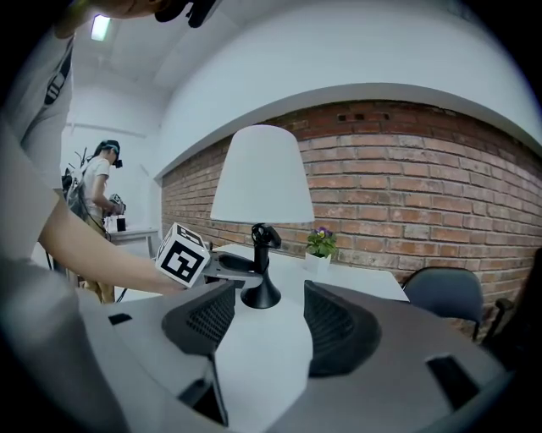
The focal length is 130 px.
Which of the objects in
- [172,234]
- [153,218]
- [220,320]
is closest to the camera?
[220,320]

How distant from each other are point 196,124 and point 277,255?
102.9 cm

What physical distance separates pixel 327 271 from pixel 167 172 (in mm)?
1846

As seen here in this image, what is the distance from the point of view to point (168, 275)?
15.5 centimetres

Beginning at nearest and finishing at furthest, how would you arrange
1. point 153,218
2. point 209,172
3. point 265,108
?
point 265,108
point 209,172
point 153,218

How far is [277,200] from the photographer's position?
7.34 inches

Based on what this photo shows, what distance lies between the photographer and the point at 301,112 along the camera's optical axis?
1.667ft

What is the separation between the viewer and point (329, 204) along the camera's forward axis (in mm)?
481

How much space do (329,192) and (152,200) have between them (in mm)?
2215

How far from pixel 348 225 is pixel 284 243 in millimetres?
287

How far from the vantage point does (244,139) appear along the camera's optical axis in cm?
19.8

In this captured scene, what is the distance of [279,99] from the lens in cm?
41.1

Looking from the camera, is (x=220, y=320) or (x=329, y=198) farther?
(x=329, y=198)

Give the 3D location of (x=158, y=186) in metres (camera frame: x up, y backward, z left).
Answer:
(0.471, -1.529, 1.690)

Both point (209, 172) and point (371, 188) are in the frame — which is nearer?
point (371, 188)

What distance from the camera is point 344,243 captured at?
457 mm

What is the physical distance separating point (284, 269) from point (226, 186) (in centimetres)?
36.4

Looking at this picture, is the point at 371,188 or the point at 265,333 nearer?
the point at 265,333

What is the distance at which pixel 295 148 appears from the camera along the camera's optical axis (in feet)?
0.716

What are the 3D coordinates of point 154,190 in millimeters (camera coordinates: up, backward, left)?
(402, -1487, 1730)

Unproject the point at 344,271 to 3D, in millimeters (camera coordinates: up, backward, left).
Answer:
(-196, -414, -267)

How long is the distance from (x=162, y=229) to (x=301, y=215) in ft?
7.260

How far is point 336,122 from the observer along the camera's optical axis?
0.436m
